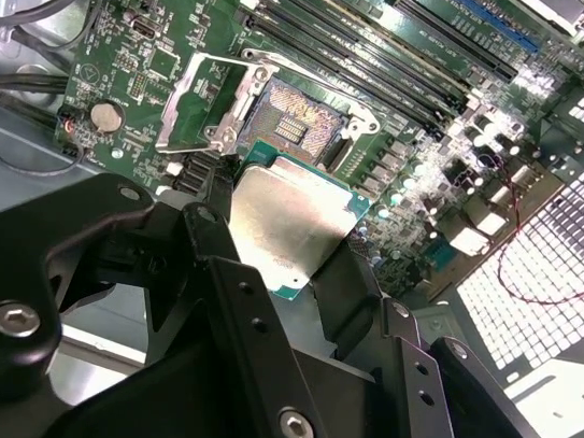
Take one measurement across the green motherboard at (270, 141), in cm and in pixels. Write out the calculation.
Actual span ≈ 33.1 cm
Edges: (60, 141), (540, 141)
Span in pixels = 540 − 60 = 480 px
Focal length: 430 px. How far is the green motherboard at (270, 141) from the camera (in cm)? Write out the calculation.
Depth = focal length × actual span ÷ span in pixels = 430 × 33.1 ÷ 480 = 29.7 cm
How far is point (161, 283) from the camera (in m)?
0.110
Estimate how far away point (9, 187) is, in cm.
25.2
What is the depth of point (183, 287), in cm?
10.2
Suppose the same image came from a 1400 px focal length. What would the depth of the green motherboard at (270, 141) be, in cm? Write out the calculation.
Depth = focal length × actual span ÷ span in pixels = 1400 × 33.1 ÷ 480 = 96.5 cm
